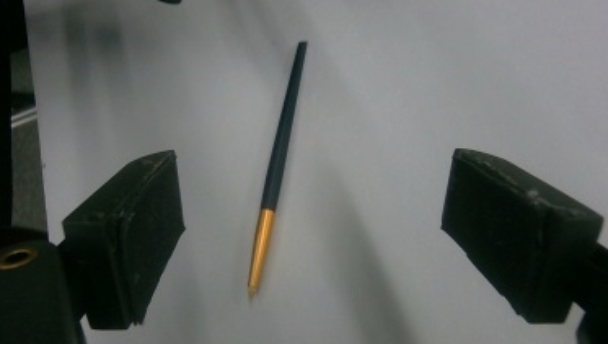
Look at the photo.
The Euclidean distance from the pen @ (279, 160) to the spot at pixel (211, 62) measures 8.7 cm.
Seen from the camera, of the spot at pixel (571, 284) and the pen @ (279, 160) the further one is the pen @ (279, 160).
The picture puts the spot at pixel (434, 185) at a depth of 16.7 cm.
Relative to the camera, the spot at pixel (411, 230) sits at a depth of 15.8 cm.
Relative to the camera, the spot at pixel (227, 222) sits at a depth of 16.8 cm.
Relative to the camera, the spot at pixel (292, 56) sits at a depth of 21.1 cm.
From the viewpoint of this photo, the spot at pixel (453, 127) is 18.0 cm away.
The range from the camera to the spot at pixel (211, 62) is 21.6 cm.
